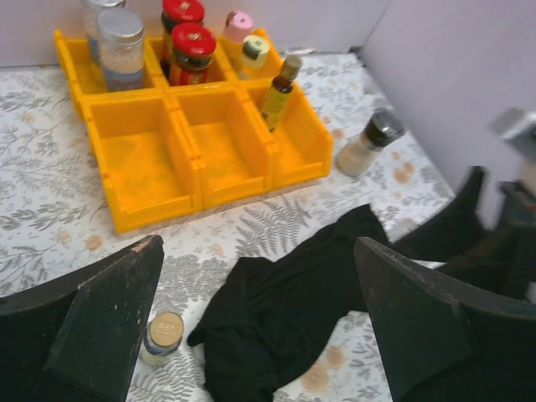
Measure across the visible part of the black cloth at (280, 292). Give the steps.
Real size: about 16.3 cm
Endpoints: (245, 258), (328, 339)
Size in pixels = sqrt((328 - 245)^2 + (339 - 258)^2) = 116 px
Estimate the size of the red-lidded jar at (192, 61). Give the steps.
Real size: about 8.6 cm
Endpoints: (191, 84), (194, 24)
Size in pixels = sqrt((194 - 191)^2 + (84 - 24)^2) = 60 px
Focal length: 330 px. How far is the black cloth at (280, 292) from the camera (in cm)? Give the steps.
Distance = focal length * real size / size in pixels = 330 * 16.3 / 116 = 46.4 cm
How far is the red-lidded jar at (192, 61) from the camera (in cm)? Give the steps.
Distance = focal length * real size / size in pixels = 330 * 8.6 / 60 = 47.3 cm
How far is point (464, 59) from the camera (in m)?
0.681
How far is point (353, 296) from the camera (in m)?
0.507
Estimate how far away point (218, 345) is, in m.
0.382
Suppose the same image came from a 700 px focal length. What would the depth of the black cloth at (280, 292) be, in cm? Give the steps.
Distance = focal length * real size / size in pixels = 700 * 16.3 / 116 = 98.4 cm
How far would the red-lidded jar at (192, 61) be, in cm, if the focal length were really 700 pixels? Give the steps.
Distance = focal length * real size / size in pixels = 700 * 8.6 / 60 = 100.3 cm
